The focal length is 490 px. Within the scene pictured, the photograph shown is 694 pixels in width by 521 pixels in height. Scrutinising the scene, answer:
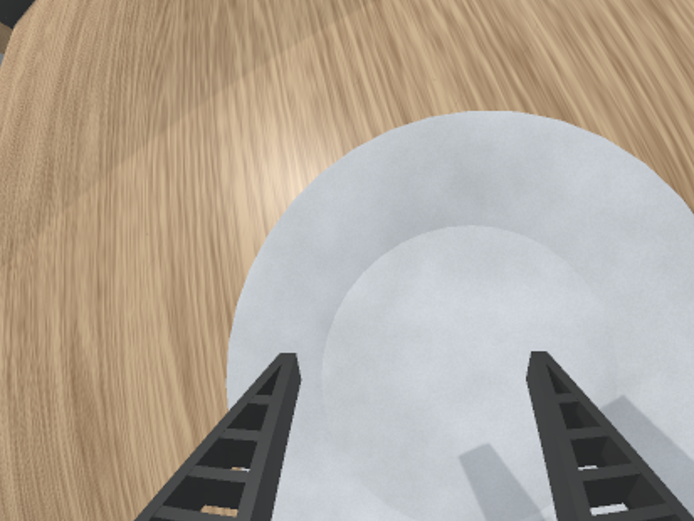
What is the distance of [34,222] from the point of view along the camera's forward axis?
39.5 centimetres

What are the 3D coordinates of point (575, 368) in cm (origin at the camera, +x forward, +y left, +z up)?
(15.4, -7.9, -3.8)

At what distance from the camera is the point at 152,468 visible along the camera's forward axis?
0.826 ft

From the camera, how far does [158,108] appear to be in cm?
32.2

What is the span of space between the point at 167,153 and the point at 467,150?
0.674 feet

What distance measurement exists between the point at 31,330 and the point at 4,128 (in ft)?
1.12

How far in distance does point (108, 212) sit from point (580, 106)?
0.31 meters

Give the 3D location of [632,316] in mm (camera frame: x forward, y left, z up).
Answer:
(145, -96, -20)

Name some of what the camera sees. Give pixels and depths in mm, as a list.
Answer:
- plate (446,343): 180 mm

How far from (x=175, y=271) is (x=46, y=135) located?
0.975 ft

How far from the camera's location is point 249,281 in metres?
0.22

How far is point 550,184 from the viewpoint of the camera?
0.17m

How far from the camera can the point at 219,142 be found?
0.28 meters

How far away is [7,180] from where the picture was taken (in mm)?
467

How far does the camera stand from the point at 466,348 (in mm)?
176
